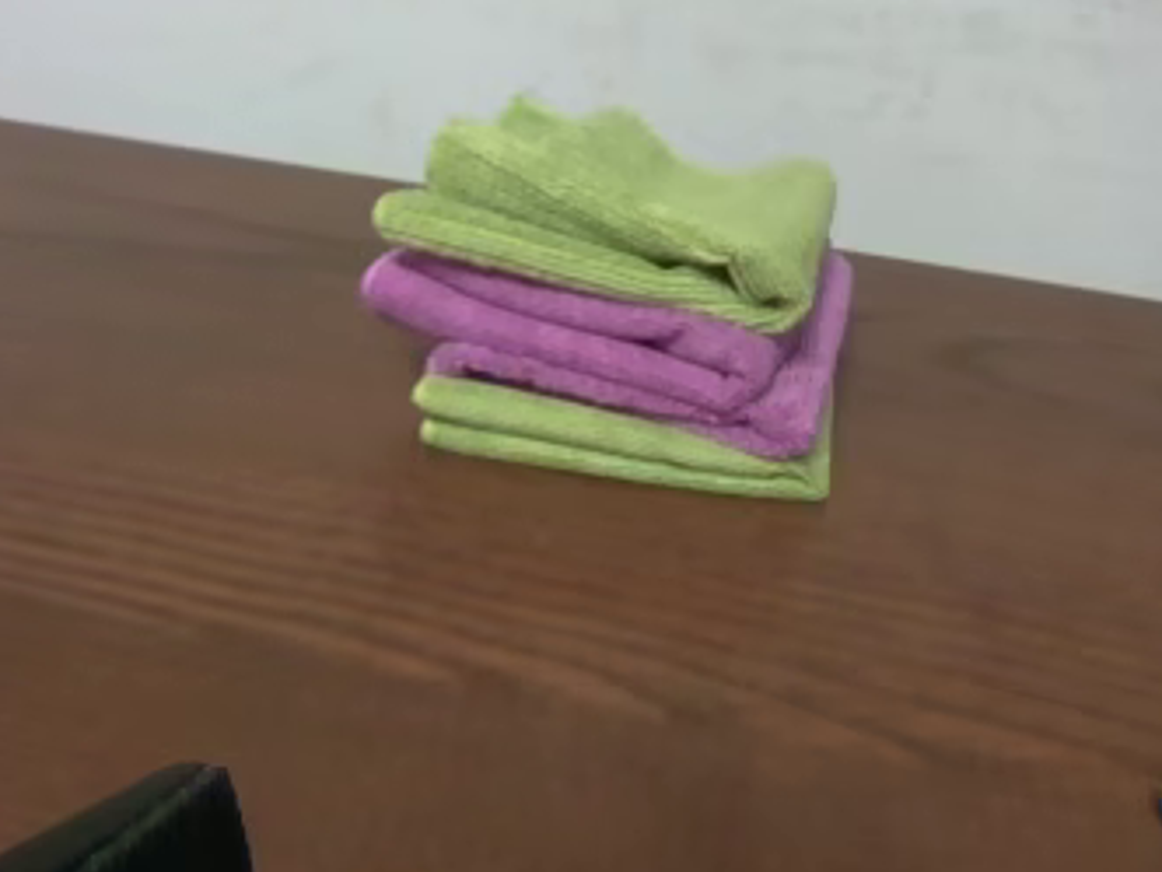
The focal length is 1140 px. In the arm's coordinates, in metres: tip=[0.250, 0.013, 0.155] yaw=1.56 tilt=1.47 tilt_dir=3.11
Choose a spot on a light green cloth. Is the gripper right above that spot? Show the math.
Light green cloth: pixel (561, 204)
Going straight down, the gripper lands: below the image
Gap right in the image ≈ -0.055 m
Gap up in the image ≈ 0.307 m
Image right, in the arm's axes = (cos(yaw), sin(yaw)) = (cos(1.56), sin(1.56)) = (0.011, 1.000)
Image up, in the arm's axes = (-sin(yaw), cos(yaw)) = (-1.000, 0.011)
Move = gap right × image right + gap up × image up = -0.055 × (0.011, 1.000) + 0.307 × (-1.000, 0.011) = (-0.308, -0.052) m
Goal = tip + move = (0.250, 0.013) + (-0.308, -0.052) = (-0.058, -0.039) m
Length of the move = √((-0.308)² + (-0.052)²) = 0.312 m
Lined up (within 0.02 m)? 0.312 ≥ 0.02, so no
